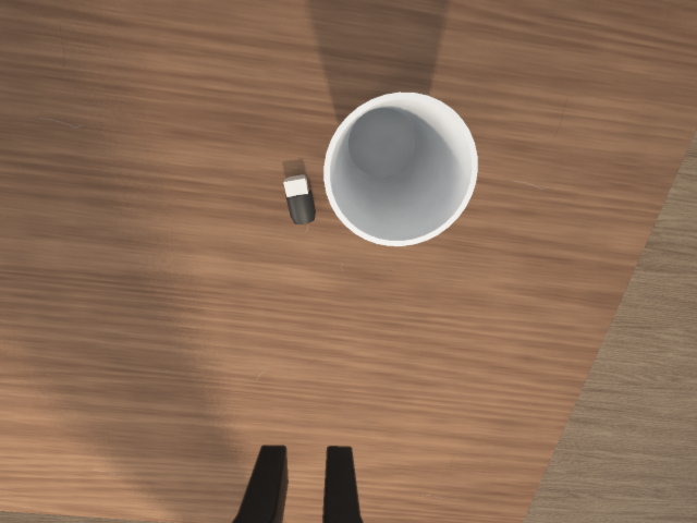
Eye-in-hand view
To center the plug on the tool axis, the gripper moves 1.0 inches to the left and 0.6 inches up.
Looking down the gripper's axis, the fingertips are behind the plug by 8.8 inches.
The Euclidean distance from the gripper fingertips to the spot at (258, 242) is 9.8 inches.
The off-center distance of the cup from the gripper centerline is 2.0 inches to the right.
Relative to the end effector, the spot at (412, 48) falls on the right.
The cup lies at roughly 12.9 inches from the camera.
